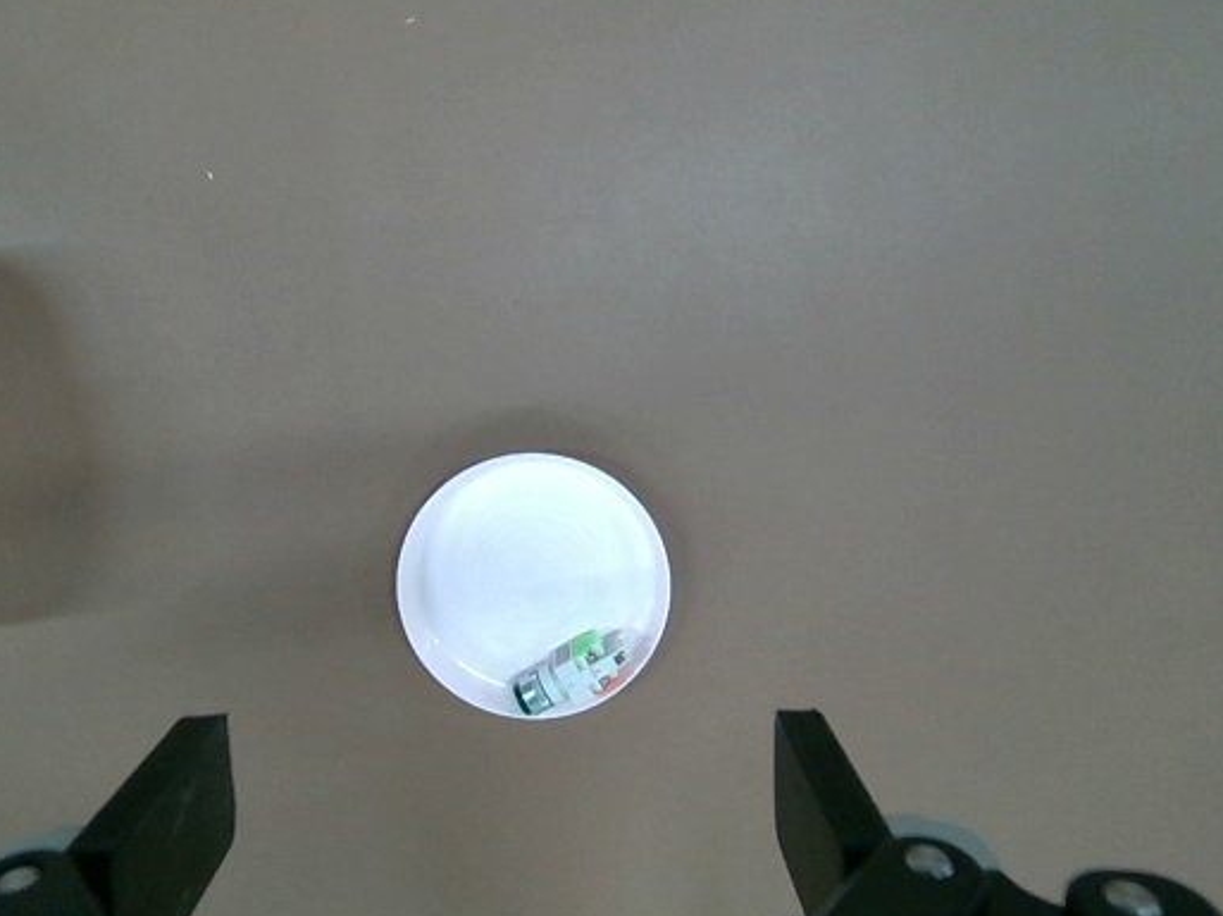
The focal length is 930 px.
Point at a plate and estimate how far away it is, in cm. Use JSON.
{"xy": [535, 556], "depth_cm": 63.2}
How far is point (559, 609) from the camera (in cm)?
63.5
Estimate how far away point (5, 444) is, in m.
0.63
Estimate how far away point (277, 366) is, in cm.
62.5
